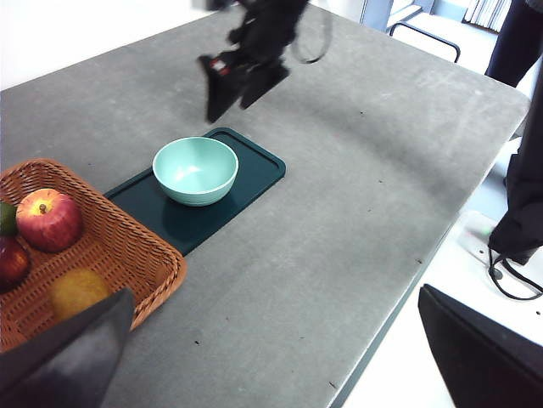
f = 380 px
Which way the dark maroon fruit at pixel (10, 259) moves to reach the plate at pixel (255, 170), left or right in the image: right.
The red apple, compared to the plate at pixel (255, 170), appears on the left side in the image.
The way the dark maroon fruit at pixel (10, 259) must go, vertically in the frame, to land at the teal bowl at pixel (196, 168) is up.
